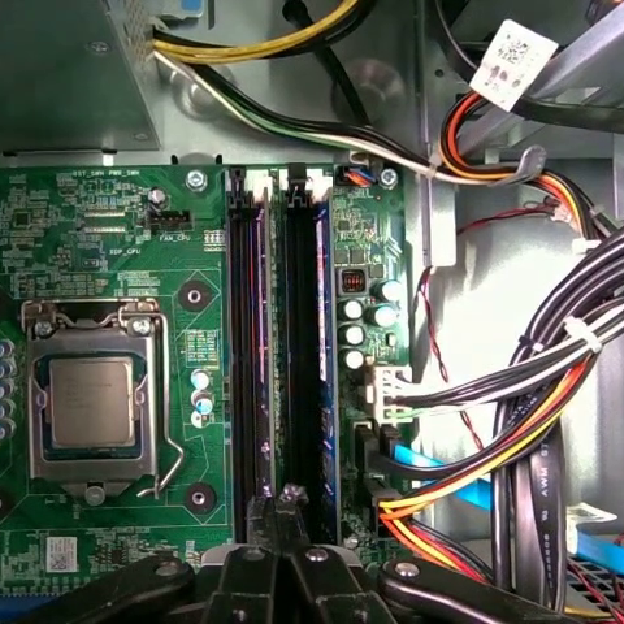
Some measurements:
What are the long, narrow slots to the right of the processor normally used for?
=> Holding memory modules.
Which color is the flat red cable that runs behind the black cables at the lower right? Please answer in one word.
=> Blue.
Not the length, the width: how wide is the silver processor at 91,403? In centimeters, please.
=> 2.9cm
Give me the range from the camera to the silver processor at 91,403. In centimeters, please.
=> 18.6cm
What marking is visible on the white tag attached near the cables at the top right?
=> The white tag bears a square, QR-style code.
